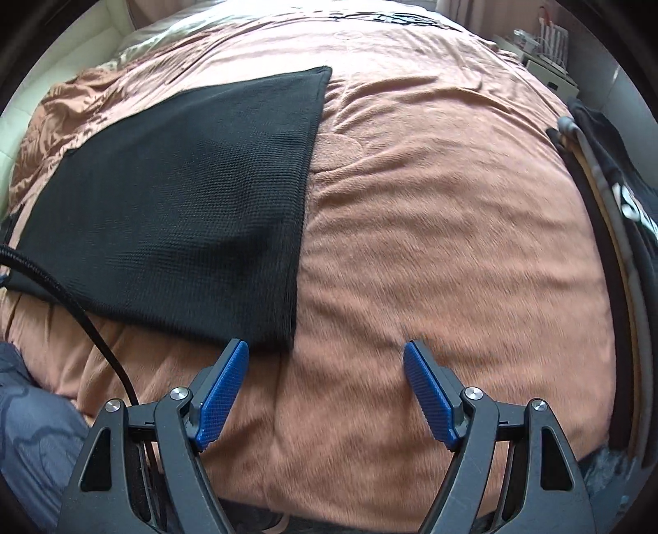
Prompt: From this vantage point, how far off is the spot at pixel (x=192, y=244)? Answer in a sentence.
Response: The depth is 15.5 cm.

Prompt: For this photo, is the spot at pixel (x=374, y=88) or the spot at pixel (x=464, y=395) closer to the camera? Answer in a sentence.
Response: Pretty sure it's the spot at pixel (x=464, y=395).

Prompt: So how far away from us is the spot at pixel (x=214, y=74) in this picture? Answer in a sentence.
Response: The depth is 34.6 cm.

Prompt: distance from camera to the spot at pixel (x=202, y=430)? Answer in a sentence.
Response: The camera is 6.4 cm from the spot at pixel (x=202, y=430).

